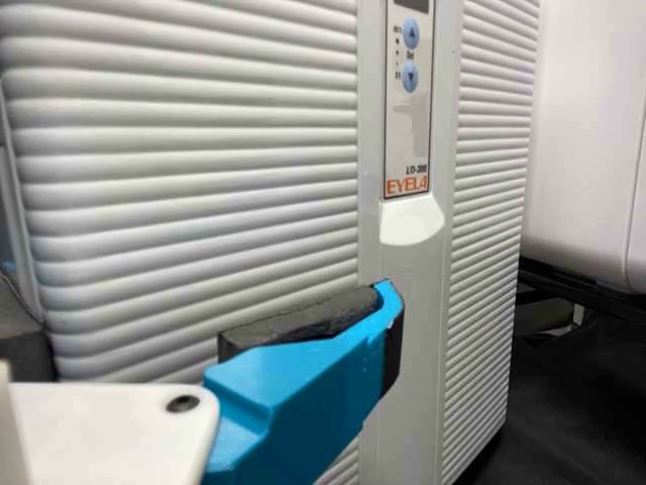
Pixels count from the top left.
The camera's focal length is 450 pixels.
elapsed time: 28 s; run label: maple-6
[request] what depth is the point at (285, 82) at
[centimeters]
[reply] around 16.1 cm
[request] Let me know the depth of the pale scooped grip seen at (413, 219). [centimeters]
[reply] around 22.8 cm
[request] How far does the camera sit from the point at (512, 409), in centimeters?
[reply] around 42.2 cm
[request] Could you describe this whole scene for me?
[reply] A pale, ridged cabinet-like machine fills most of the view, with a narrow control panel and an EYELA label on its front. A bright blue gripper finger with a dark pad reaches in front of it from the lower left. Off to the right are another pale object and a dark, shadowy area.
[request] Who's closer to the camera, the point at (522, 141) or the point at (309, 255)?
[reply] the point at (309, 255)
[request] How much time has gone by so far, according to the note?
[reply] The note says 28 seconds have elapsed.
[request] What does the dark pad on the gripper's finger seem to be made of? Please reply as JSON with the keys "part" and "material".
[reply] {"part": "dark pad on the finger", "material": "foam or rubber, by the look of it"}
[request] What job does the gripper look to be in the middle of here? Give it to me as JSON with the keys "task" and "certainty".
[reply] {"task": "possibly reaching toward the front of the machine, perhaps to open its door", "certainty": "low"}
